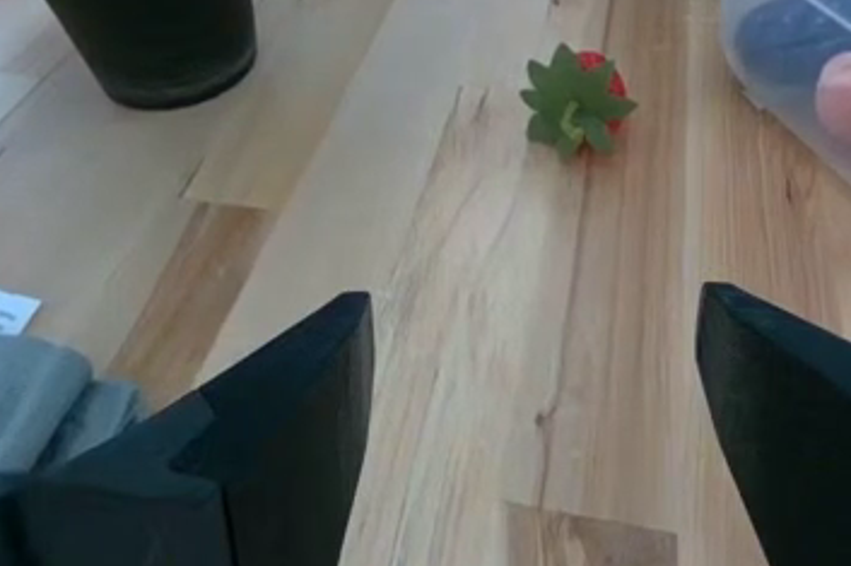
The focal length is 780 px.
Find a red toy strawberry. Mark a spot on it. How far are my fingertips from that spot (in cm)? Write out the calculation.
Where the fingertips would meet: at (531, 323), depth ≈ 11.0 cm
Red toy strawberry: at (577, 95), depth ≈ 26.3 cm
Forward = object depth − fingertip depth = 26.3 − 11.0 = 15.3 cm
Right of the fingertips ≈ 3.0 cm
Down from the fingertips ≈ -5.0 cm
Total distance = √(forward² + right² + down²) = √(15.3² + 3.0² + (-5.0)²) = 16.4 cm
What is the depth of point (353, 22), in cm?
34.8
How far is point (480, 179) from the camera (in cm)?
27.0
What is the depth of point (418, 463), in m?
0.196
